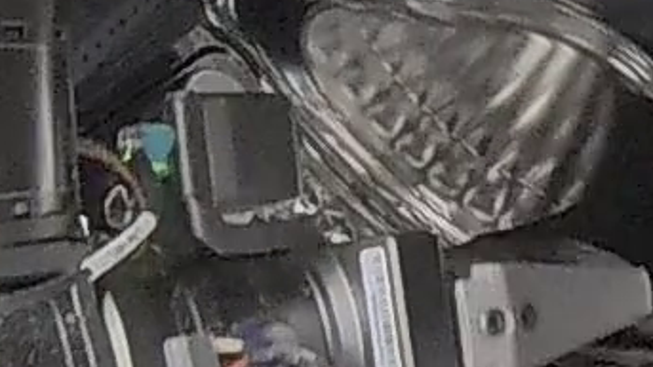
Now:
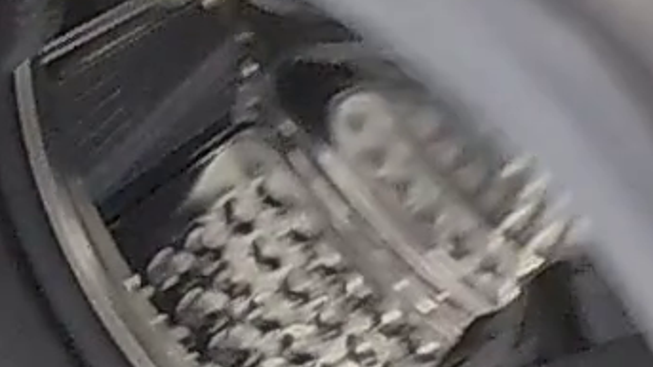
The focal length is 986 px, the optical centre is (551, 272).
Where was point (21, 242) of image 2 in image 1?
out of view
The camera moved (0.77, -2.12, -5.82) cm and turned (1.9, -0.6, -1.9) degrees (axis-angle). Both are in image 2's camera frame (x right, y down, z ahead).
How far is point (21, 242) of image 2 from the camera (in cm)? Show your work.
Same point in image 1: out of view, so can't triangulate
Estimated depth ~ 34.4 cm
